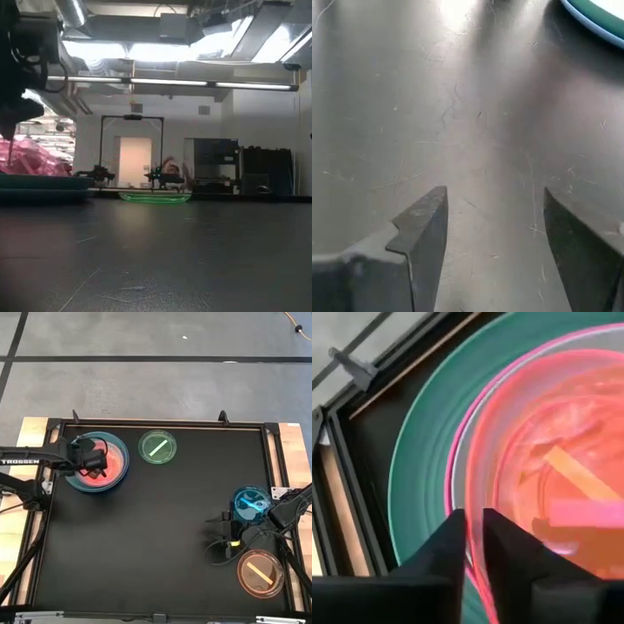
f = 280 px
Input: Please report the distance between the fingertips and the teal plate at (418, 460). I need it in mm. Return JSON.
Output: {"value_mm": 126}
